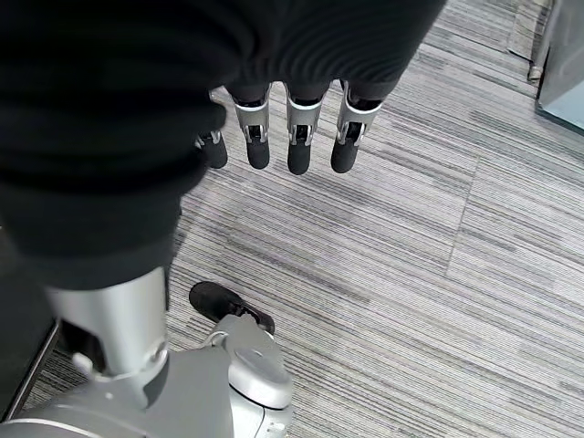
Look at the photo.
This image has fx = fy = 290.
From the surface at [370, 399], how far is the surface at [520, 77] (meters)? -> Around 0.800 m.
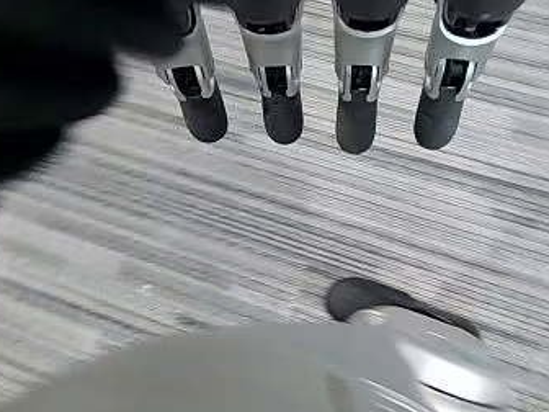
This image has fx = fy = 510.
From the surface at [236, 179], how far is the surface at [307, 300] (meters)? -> Around 0.173 m.
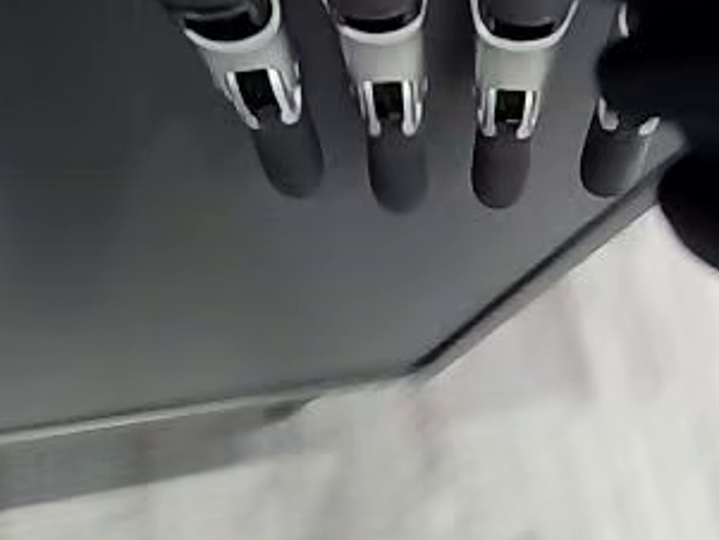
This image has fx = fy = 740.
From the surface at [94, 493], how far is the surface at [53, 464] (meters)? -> Around 0.037 m.
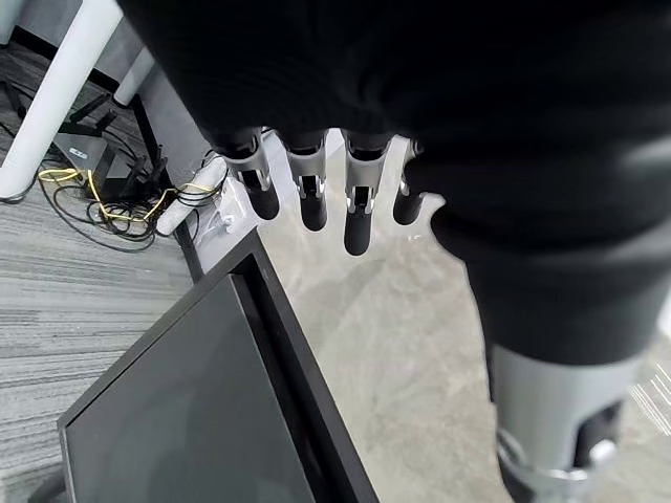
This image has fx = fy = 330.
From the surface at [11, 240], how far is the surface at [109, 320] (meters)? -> Around 0.251 m.
